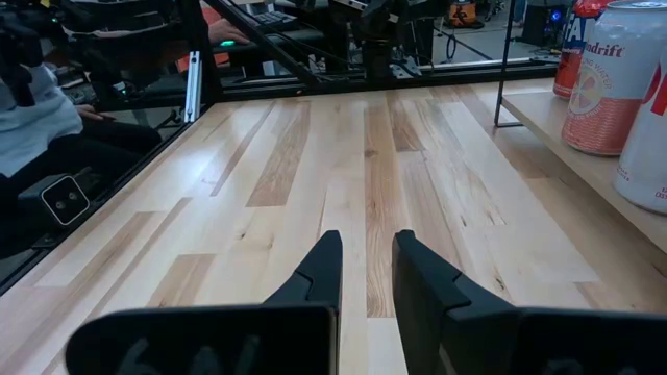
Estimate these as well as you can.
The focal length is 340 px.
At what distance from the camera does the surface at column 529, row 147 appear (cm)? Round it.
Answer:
41
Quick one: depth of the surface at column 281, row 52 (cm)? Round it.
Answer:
73
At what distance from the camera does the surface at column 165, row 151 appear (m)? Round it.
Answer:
0.53
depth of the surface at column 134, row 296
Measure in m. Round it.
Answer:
0.27
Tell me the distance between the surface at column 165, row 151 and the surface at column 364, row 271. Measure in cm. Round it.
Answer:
41
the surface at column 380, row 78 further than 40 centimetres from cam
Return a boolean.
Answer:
True
